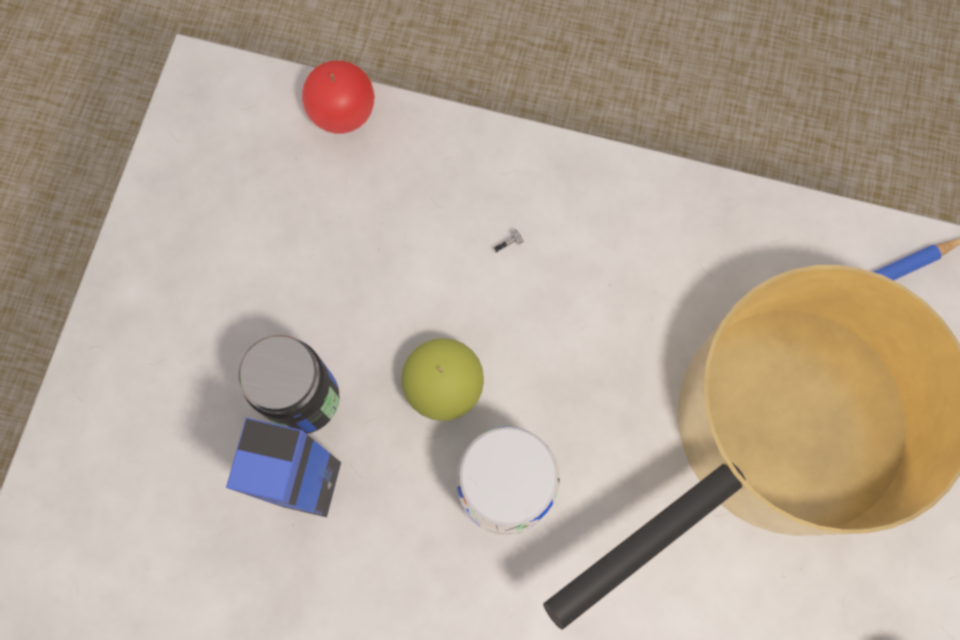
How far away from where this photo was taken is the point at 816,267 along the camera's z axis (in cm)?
74.8

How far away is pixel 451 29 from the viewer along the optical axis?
182.3cm

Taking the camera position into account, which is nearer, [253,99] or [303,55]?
[253,99]

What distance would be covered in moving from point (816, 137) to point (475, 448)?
1284 mm

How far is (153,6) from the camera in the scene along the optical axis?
6.024ft

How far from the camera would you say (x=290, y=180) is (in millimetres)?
890

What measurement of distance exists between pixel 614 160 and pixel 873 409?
0.31 meters

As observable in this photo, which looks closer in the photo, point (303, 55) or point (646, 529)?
point (646, 529)

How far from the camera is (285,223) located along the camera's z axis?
880mm

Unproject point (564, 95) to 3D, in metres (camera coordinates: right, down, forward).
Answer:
(0.153, -0.407, 1.789)

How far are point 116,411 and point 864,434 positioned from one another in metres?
0.63

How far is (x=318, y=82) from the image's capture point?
851 millimetres

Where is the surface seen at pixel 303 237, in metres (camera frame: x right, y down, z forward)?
(-0.157, -0.073, 0.876)

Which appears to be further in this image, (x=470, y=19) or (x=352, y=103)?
(x=470, y=19)

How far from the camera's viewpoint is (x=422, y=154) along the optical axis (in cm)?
89.6

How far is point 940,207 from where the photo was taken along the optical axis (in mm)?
1734

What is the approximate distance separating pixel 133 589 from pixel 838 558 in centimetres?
57.4
